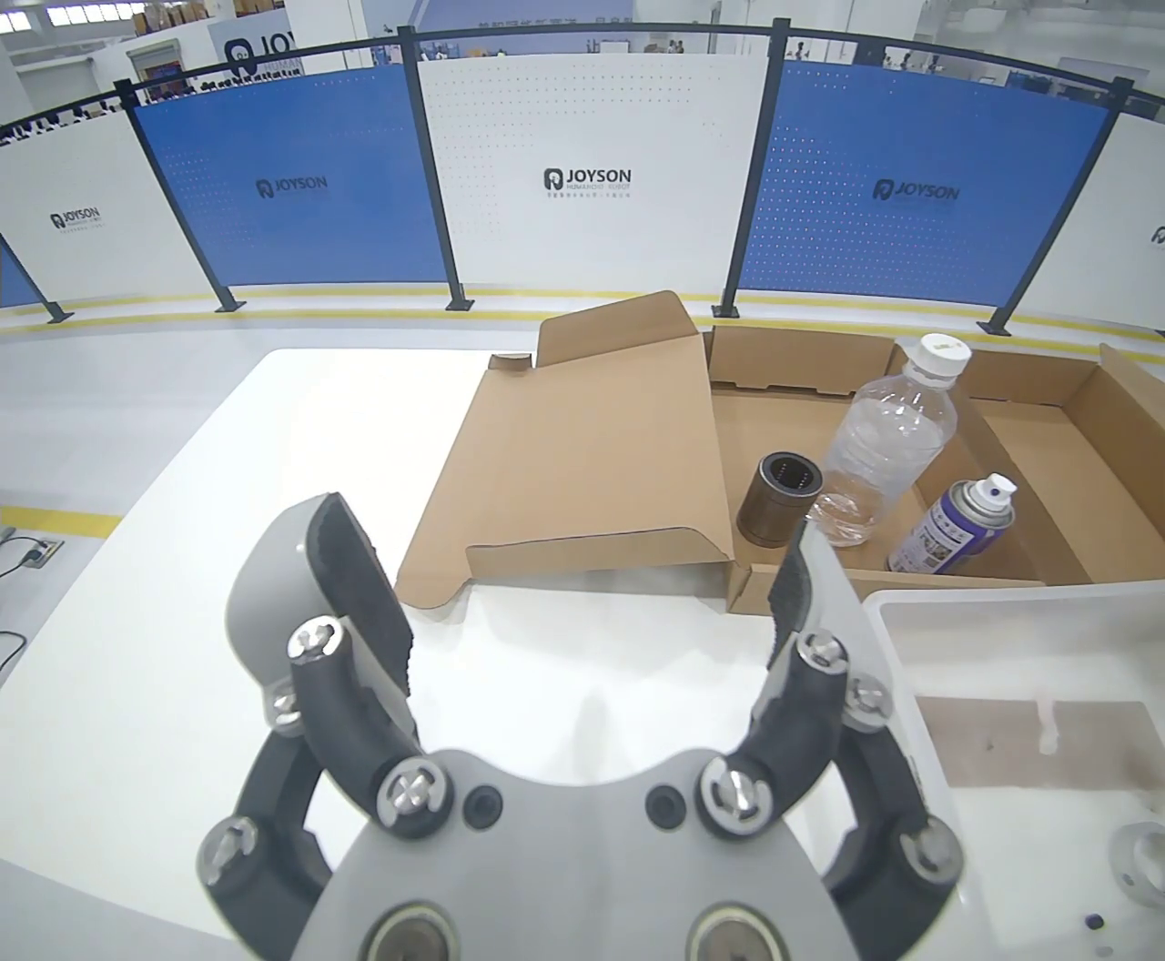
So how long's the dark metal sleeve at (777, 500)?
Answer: 82 mm
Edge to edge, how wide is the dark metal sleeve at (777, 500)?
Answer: 47 mm
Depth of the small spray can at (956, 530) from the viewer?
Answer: 291 mm
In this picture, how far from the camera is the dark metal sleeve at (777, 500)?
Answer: 336 mm
